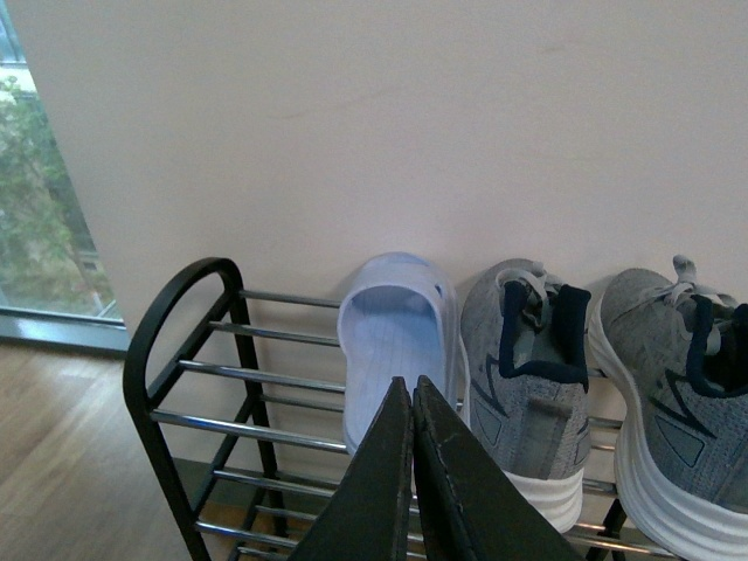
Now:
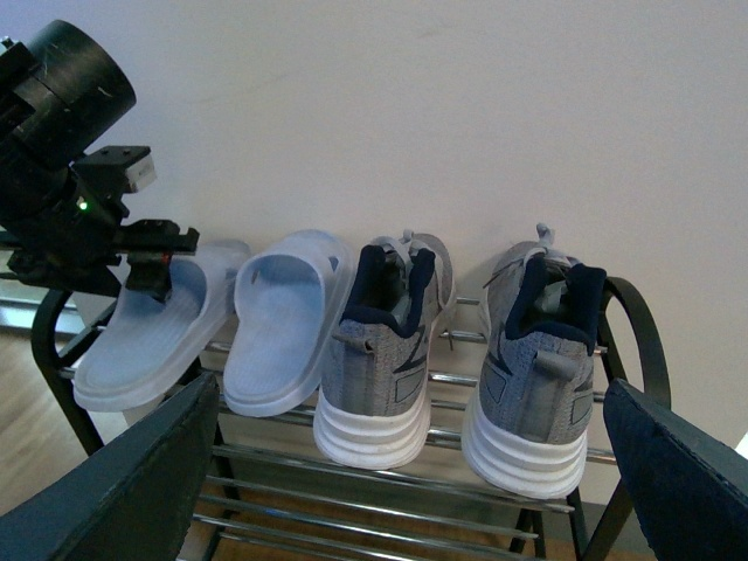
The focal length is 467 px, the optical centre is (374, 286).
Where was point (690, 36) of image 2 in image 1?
[701, 48]
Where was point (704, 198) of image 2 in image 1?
[713, 213]
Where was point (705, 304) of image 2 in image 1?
hidden
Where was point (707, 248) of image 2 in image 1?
[716, 264]
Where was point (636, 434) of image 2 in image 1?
on the gripper
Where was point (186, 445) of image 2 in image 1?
on the gripper
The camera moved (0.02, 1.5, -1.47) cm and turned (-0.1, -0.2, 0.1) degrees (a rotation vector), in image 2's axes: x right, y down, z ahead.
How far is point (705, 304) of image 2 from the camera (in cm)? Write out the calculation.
Same point in image 1: hidden, so can't triangulate
Estimated depth ≈ 47.5 cm
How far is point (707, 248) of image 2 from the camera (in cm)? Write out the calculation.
Same point in image 1: (716, 264)
Lens distortion: small
Corrected for the turn = (716, 264) rotated by (0.1, 0.2, -0.1) degrees = (719, 263)
Parallax in y = 263 - 248 = 15 px
Pixels from centre = 263 - 286 = -23 px
Depth = (focal length × move down - pixels from centre × move ahead) / parallax = (467 × 1.5 - (-23) × (-1.47)) / 15 = (700.5 - 33.81) / 15 = 666.69 / 15 = 44.4 cm
